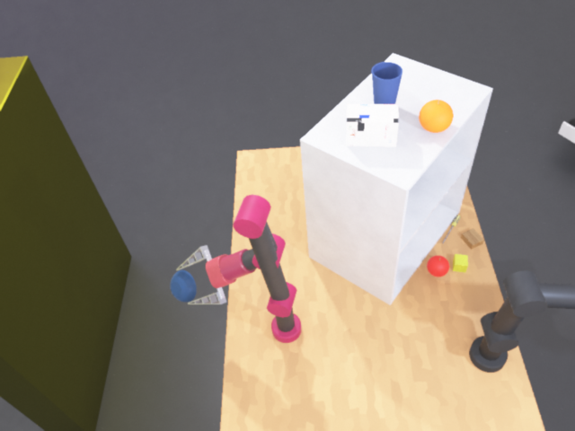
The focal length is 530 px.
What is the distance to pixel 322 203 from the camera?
1429 mm

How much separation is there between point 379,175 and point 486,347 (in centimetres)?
54.2

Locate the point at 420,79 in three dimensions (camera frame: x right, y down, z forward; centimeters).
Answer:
(35.4, -36.4, 142.2)

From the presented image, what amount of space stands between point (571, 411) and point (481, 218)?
95.6 cm

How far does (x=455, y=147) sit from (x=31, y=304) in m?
1.393

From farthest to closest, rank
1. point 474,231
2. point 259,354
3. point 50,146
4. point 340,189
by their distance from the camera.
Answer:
point 50,146 → point 474,231 → point 259,354 → point 340,189

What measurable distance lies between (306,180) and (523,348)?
1.358 meters

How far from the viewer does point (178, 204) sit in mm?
2832

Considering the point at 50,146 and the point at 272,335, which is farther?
the point at 50,146

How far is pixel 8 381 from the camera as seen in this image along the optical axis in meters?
1.633

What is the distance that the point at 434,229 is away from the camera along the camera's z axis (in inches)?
67.23

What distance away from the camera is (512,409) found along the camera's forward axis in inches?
52.91

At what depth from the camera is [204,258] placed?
1.405m

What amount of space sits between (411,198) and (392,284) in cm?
24.3

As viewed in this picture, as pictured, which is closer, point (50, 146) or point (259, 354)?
point (259, 354)

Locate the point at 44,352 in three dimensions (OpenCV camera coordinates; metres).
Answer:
(-0.795, 0.448, 1.741)

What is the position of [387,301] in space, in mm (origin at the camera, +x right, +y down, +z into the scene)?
(292, 250, 1551)

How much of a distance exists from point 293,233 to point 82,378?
998 millimetres

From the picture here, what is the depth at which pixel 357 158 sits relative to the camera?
1250 mm

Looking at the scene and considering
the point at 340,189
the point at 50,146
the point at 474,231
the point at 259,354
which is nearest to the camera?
the point at 340,189

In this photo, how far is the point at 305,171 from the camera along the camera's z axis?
1.379 metres

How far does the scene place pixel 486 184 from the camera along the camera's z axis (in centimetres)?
275.8
